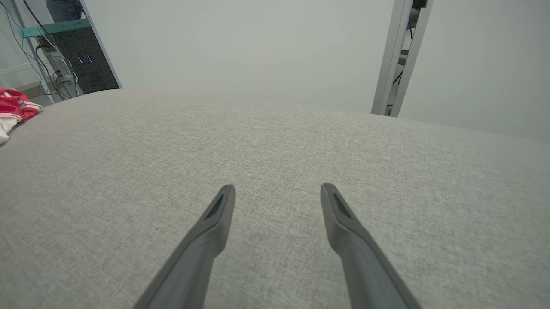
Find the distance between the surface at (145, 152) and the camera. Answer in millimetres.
Approximately 201 mm
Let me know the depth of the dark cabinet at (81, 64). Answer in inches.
Approximately 49.6 in
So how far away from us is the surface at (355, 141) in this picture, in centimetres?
Approximately 20.2 cm
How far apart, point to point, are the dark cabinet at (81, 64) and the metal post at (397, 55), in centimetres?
Approximately 171.4 cm
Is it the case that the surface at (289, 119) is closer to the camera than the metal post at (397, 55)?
Yes
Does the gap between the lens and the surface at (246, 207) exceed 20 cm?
No
